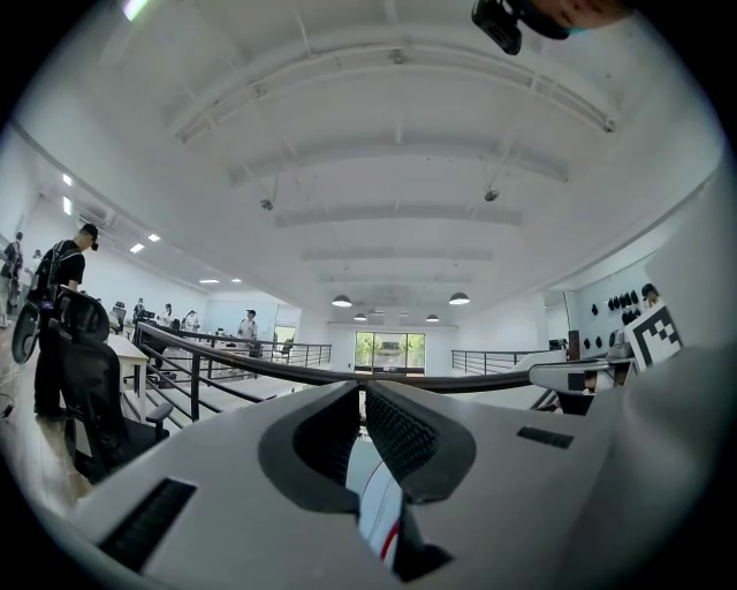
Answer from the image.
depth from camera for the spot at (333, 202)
131.2 inches
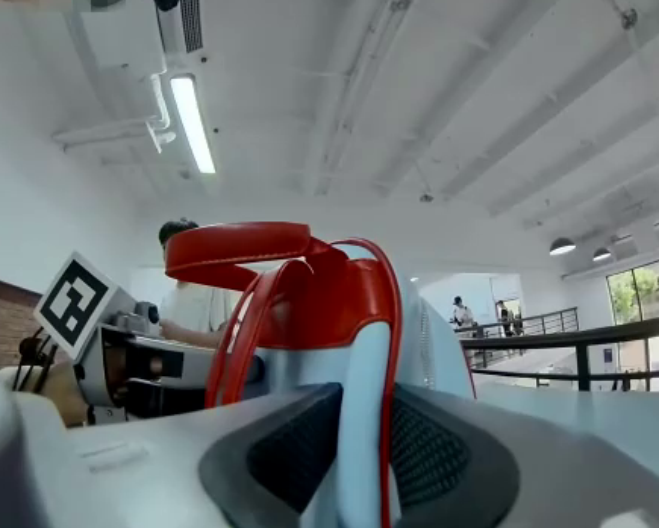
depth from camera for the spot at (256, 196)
150.6 inches
